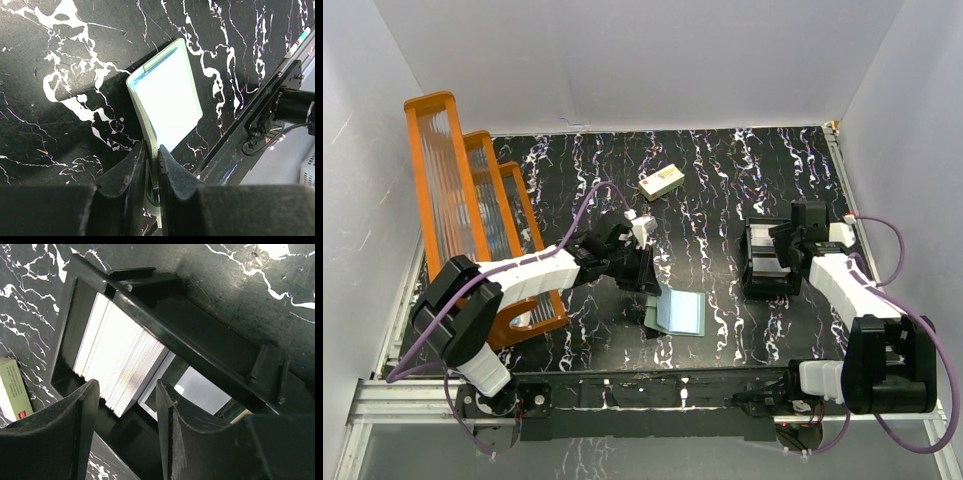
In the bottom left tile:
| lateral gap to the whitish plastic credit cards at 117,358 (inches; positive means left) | 0.3 |
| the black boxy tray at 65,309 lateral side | left |
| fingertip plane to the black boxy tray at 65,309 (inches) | 1.5 |
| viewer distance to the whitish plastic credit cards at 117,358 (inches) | 6.5 |
